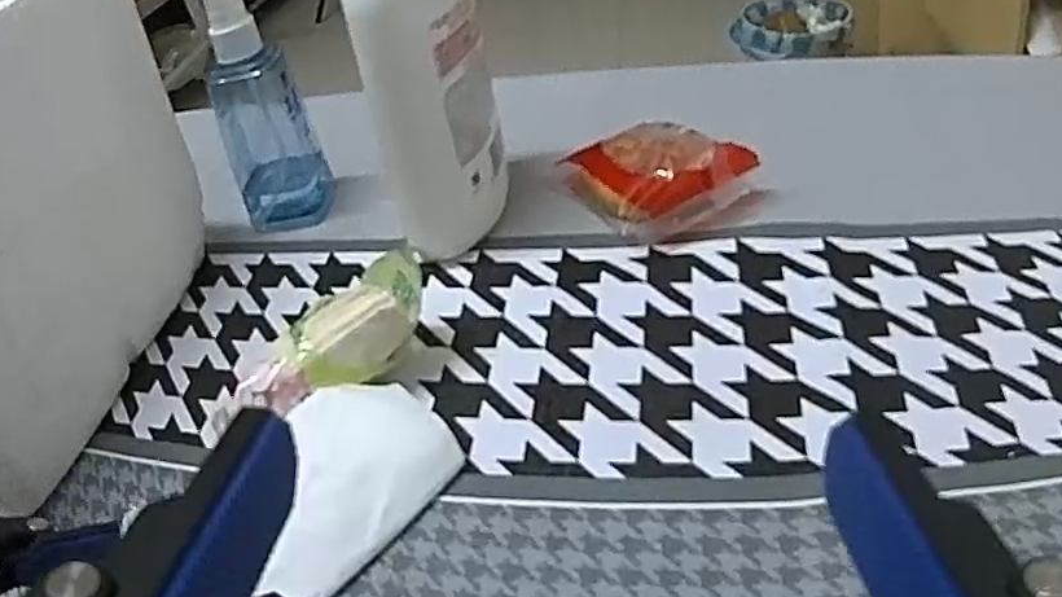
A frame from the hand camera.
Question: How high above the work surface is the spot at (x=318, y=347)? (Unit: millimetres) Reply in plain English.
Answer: Its height is 35 mm.

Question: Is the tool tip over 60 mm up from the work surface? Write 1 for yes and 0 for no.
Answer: 1

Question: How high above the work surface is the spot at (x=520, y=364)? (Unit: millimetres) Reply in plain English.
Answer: Its height is 0 mm.

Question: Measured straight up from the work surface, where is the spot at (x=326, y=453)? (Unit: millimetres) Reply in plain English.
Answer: Its height is 20 mm.

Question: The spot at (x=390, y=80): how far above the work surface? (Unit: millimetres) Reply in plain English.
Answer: Its height is 85 mm.

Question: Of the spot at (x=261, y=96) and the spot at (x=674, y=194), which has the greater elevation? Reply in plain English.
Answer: The spot at (x=261, y=96) is higher.

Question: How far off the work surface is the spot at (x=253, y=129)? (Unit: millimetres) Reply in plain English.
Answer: It's 52 mm up.

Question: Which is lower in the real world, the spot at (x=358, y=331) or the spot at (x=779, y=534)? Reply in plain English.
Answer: The spot at (x=779, y=534) is lower.

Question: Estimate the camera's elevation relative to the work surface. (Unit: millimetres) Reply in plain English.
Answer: It's 206 mm up.

